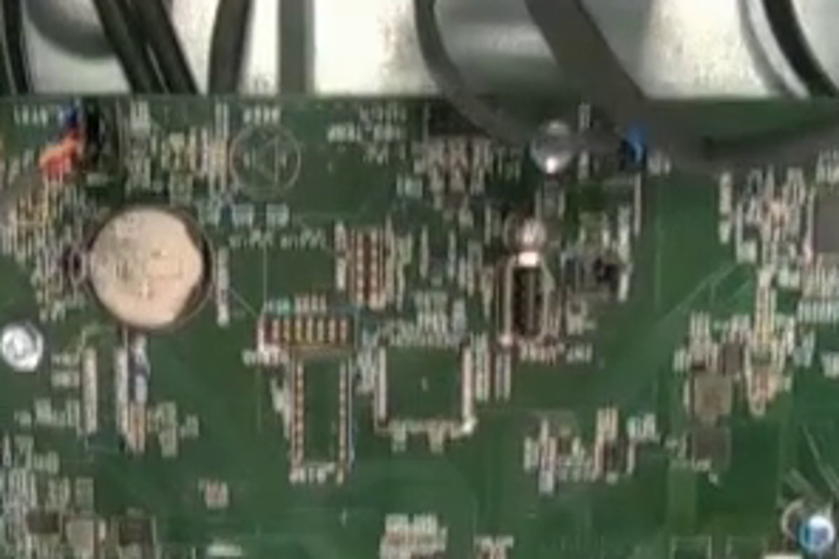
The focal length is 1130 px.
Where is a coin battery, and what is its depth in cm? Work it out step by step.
Pixel: (145, 265)
Edge pixels: (104, 221), (195, 311)
Size in the image = √((195 - 104)² + (311 - 221)²) = 128 px
True size ≈ 2.2 cm
Depth = focal length × true size / size in the image = 1130 × 2.2 / 128 = 19.4 cm
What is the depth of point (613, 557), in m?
0.206
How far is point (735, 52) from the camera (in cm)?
21.0
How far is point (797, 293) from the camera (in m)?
0.201
